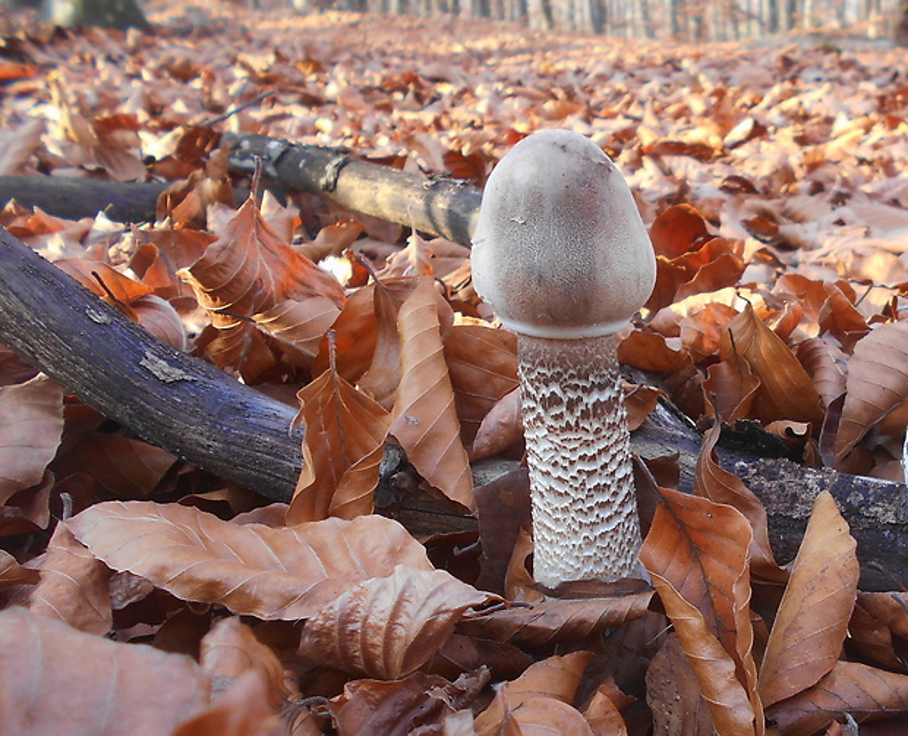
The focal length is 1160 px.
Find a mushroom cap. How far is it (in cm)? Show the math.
Location: (561, 241)
Edges: (538, 134), (582, 336)
Size in pixels = √((582 - 538)² + (336 - 134)²) = 207 px
True size ≈ 5.0 cm
Depth = focal length × true size / size in pixels = 1160 × 5.0 / 207 = 28.0 cm
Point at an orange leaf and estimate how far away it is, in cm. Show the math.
Location: (246, 554)
Edges: (76, 537), (431, 566)
Size in pixels = √((431 - 76)² + (566 - 537)²) = 356 px
True size ≈ 9.1 cm
Depth = focal length × true size / size in pixels = 1160 × 9.1 / 356 = 29.7 cm
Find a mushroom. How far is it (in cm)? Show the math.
Location: (568, 342)
Edges: (551, 131), (590, 575)
Size in pixels = √((590 - 551)² + (575 - 131)²) = 446 px
True size ≈ 11.0 cm
Depth = focal length × true size / size in pixels = 1160 × 11.0 / 446 = 28.6 cm
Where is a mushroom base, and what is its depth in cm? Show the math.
Location: (579, 461)
Edges: (564, 340), (590, 575)
Size in pixels = √((590 - 564)² + (575 - 340)²) = 236 px
True size ≈ 6.4 cm
Depth = focal length × true size / size in pixels = 1160 × 6.4 / 236 = 31.5 cm
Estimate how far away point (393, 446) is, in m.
0.349
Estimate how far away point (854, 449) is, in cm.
37.0
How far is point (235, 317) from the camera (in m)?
0.403
